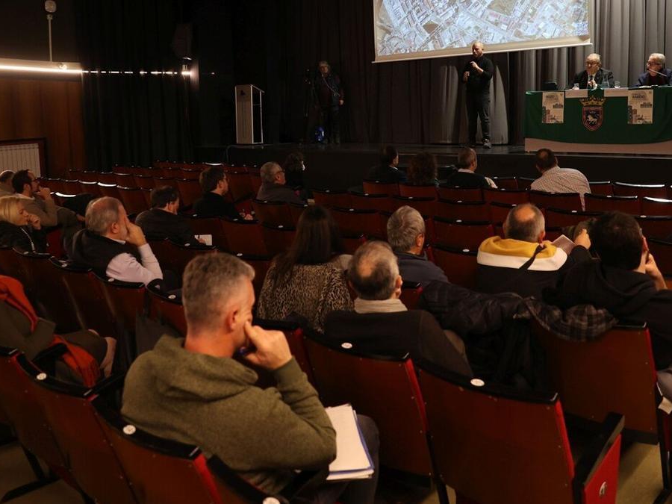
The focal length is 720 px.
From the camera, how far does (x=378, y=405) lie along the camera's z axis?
7.56ft

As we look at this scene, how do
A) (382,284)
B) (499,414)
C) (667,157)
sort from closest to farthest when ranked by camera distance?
(499,414), (382,284), (667,157)

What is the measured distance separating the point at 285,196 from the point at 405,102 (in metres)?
7.30

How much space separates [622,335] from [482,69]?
27.8 ft

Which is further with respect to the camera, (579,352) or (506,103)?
(506,103)

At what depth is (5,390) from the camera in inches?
94.3

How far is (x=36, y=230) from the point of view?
16.2ft

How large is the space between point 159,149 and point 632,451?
11412mm

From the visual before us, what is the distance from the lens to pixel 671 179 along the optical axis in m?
8.34

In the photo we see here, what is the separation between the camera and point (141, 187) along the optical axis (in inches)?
319

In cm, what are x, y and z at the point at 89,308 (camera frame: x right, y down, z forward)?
(-126, 29, 362)

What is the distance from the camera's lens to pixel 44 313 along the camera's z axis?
3.62 metres

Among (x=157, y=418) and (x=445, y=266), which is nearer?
(x=157, y=418)

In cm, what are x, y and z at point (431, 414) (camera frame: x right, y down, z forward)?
(29, 50, 222)

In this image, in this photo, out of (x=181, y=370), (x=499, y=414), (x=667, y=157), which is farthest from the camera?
(x=667, y=157)

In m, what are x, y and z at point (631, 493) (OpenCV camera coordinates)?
(1.07, 0.88, 2.67)

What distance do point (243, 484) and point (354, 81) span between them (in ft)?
41.4

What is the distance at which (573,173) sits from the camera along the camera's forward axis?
6.24 m

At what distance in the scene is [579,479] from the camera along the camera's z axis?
1.92 m

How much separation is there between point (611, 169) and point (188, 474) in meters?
8.13

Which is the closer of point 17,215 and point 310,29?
point 17,215

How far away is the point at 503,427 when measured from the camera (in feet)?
6.53

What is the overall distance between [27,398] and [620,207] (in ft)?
15.0
